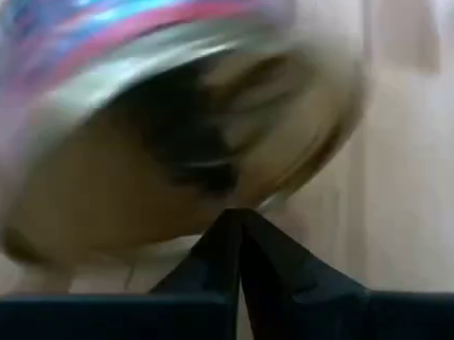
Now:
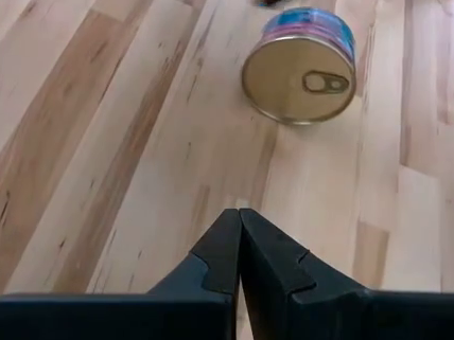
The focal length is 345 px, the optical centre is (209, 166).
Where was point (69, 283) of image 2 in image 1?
out of view
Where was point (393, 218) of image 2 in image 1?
out of view
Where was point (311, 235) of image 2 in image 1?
out of view
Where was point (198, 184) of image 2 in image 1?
out of view
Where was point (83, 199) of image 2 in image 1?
out of view
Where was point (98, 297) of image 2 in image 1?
on the gripper
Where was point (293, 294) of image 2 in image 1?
on the gripper
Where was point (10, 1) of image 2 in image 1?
out of view
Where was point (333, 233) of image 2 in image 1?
out of view
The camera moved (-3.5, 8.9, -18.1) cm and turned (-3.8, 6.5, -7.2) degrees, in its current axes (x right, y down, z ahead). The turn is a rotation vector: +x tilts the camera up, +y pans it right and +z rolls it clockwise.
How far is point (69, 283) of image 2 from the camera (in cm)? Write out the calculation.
Same point in image 1: out of view, so can't triangulate
Estimated depth ≈ 21.3 cm
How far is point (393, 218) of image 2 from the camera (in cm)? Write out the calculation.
Same point in image 1: out of view, so can't triangulate
Estimated depth ≈ 29.4 cm
